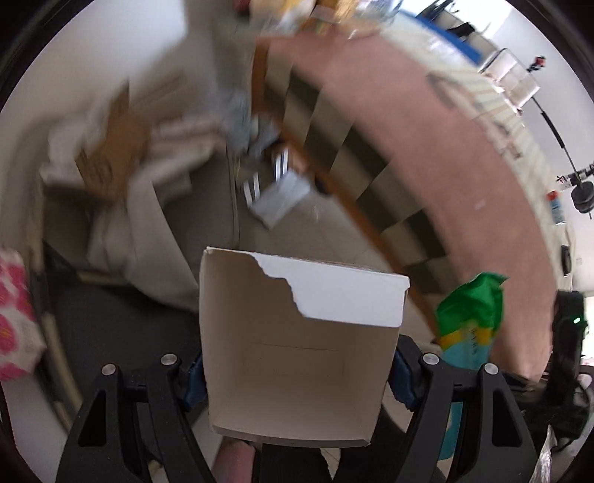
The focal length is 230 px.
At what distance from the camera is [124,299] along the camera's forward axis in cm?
41.8

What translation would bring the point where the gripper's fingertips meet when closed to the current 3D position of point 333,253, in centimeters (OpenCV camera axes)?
(14.8, -3.8, 84.9)

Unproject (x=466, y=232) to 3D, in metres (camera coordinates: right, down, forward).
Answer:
(0.236, -0.032, 0.261)

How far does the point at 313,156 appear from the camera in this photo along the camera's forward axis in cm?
44.3

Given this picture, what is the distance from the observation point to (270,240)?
95.8 cm

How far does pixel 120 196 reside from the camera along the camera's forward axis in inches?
13.53

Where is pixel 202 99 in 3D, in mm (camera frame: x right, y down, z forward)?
(-309, -500, 564)

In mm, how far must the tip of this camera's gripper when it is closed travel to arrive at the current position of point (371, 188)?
293

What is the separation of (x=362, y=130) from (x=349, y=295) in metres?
0.29

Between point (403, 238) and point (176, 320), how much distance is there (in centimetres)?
67.0

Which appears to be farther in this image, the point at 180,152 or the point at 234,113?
the point at 234,113

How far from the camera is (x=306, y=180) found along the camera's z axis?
1021 millimetres

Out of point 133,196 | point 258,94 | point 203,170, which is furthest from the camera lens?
point 203,170

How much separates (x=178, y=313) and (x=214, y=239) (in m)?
0.34

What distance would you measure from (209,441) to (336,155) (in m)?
0.92

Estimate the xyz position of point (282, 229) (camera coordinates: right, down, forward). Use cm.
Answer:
(-7.0, -11.0, 97.3)

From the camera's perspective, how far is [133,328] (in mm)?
405

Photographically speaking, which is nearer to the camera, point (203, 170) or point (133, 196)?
point (133, 196)

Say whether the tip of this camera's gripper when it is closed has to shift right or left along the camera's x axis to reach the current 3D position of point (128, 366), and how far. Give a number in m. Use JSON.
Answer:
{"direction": "left", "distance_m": 0.351}

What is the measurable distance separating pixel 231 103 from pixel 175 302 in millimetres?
607

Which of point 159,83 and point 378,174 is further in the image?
point 159,83

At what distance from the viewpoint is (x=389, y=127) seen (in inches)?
10.72

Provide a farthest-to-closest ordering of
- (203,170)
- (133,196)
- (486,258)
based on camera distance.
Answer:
(203,170)
(133,196)
(486,258)

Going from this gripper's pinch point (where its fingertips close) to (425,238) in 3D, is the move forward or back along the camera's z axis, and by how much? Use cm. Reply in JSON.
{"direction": "forward", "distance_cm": 17.3}

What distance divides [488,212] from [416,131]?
17.4 centimetres

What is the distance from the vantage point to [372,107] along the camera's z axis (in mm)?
276

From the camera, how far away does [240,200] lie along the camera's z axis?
38.28 inches
